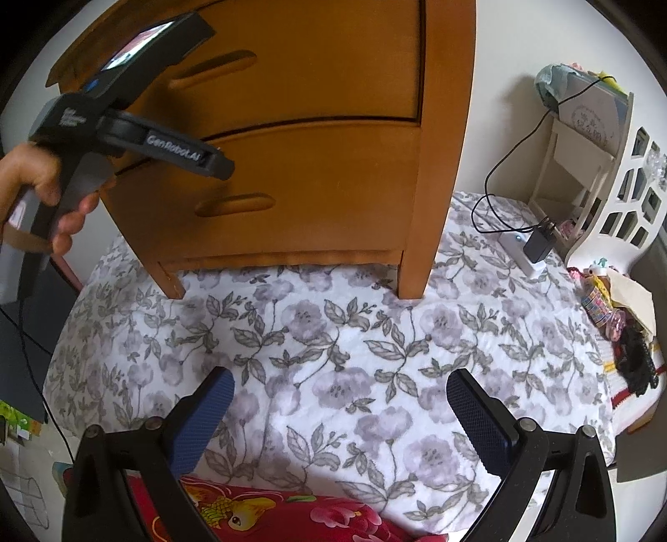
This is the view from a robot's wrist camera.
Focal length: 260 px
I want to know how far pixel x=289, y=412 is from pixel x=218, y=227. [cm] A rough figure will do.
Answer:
26 centimetres
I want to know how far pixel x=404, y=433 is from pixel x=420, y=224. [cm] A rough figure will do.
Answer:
26 centimetres
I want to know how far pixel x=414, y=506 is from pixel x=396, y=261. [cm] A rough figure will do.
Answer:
32 centimetres
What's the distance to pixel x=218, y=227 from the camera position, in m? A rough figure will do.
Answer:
0.30 metres
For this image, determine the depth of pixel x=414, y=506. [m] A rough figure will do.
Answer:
0.22 metres
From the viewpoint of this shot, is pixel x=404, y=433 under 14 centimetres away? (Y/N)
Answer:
N
